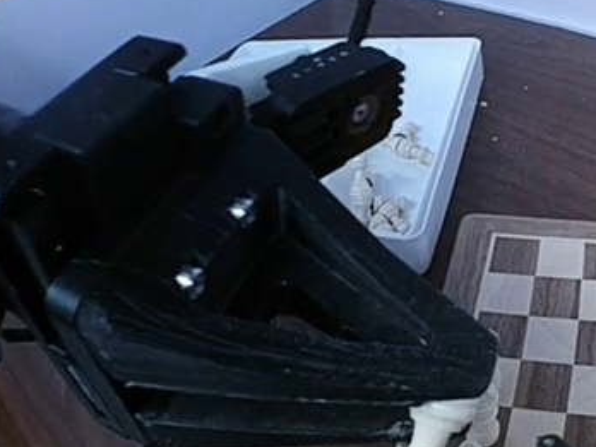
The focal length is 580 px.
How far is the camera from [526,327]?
1.041 ft

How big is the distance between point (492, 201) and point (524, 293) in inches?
4.49

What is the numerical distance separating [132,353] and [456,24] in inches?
25.14

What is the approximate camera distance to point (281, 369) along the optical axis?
10.8 cm

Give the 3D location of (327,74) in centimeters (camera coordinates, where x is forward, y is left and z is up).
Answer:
(18.2, -0.9, 4.8)

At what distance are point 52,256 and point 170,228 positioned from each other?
25mm

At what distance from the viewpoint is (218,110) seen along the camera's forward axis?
133 millimetres

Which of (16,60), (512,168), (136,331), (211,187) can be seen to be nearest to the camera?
(136,331)

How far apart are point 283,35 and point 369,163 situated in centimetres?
33.0

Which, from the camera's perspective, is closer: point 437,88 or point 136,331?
point 136,331

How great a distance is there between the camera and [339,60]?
18.6 cm

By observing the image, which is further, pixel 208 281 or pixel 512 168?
pixel 512 168

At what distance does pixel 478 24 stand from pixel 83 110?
24.45 inches

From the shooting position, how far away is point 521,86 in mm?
527

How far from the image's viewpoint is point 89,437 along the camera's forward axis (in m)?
0.368

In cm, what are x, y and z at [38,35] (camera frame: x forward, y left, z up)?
(62.5, 31.5, 21.7)

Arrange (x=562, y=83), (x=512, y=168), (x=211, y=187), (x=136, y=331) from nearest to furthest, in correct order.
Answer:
(x=136, y=331)
(x=211, y=187)
(x=512, y=168)
(x=562, y=83)

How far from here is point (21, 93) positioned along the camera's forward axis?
0.640 metres

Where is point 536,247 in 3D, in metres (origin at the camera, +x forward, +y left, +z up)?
(0.355, -0.154, -0.018)

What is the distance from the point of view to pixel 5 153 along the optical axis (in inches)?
4.10

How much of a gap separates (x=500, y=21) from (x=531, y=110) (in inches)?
7.43

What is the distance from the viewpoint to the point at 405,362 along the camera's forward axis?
0.370ft
